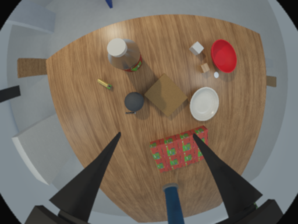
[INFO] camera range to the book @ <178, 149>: 34.7 cm
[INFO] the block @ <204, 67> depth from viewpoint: 27.2 cm
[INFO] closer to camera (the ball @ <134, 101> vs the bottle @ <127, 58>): the bottle
